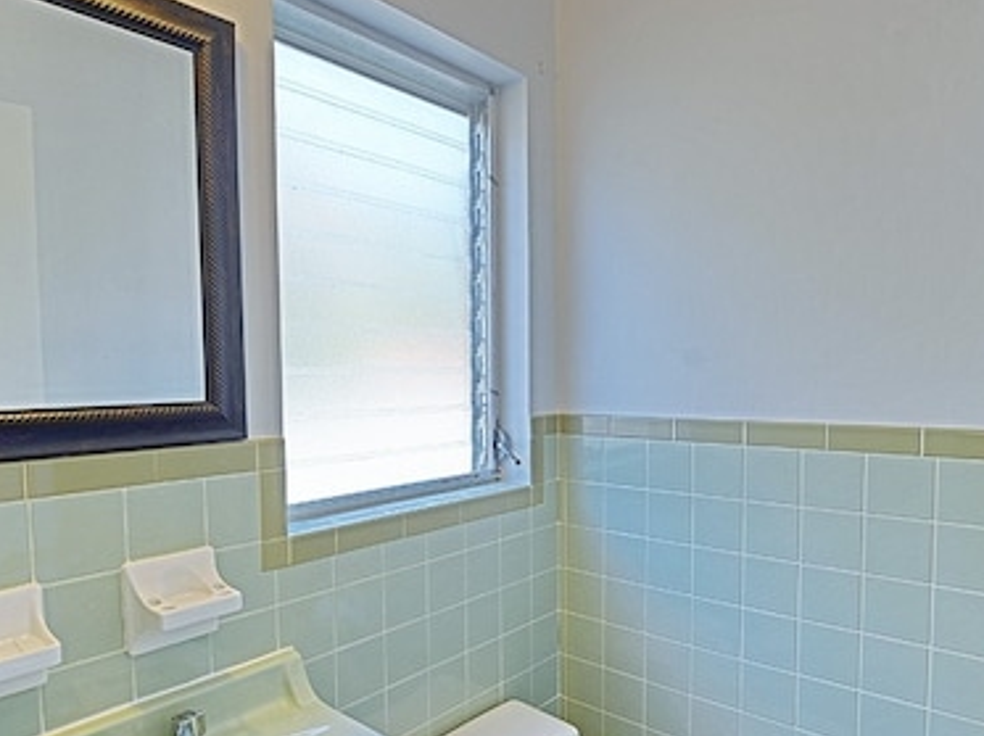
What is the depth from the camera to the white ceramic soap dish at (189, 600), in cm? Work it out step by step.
Edges: (121, 615), (241, 591)
Physical size across the view: about 17.9 cm
Size in the image = sqrt((241 - 121)^2 + (615 - 591)^2) = 122 px
Focal length: about 690 px
Depth = focal length * physical size / size in the image = 690 * 17.9 / 122 = 101.2 cm
